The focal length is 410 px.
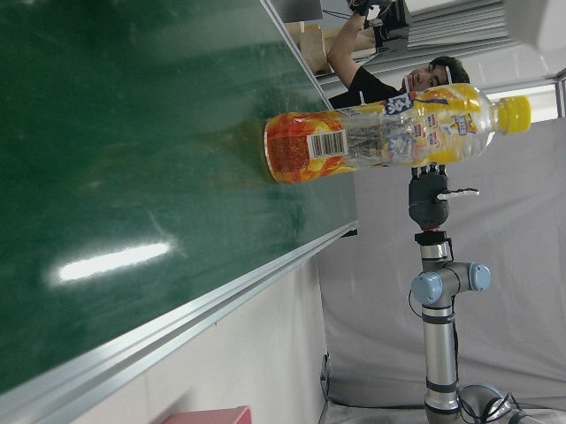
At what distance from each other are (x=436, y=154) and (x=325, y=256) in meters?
1.26

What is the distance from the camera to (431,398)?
1.06 m

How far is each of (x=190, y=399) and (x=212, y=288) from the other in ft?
1.39

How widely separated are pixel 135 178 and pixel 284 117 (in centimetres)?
22.8

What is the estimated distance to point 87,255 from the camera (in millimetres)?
140

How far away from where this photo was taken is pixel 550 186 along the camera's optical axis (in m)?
1.39

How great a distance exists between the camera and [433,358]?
1056 mm

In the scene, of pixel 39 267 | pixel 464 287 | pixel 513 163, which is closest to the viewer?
pixel 39 267

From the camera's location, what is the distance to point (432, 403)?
1.06 m

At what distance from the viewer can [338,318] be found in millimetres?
1595

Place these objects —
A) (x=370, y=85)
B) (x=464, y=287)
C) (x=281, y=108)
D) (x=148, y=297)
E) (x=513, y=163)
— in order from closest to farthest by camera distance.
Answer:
(x=148, y=297)
(x=281, y=108)
(x=464, y=287)
(x=513, y=163)
(x=370, y=85)

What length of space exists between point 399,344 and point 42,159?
1582 mm

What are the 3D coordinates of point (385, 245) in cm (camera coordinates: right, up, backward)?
(38.1, -12.6, -154.2)

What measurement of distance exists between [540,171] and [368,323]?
81.2cm

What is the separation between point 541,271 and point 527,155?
1.319ft

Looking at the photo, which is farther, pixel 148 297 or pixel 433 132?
pixel 433 132

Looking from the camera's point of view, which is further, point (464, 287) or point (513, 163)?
point (513, 163)

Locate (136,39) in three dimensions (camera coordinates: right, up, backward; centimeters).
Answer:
(-6.6, 7.8, -18.3)

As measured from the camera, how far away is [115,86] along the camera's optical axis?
0.17 meters

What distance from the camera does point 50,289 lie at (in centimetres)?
12.5

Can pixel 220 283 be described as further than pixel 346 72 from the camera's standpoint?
No

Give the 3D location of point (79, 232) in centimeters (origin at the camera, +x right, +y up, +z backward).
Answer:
(-6.9, -0.7, -13.8)

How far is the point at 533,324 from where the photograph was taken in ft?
4.63
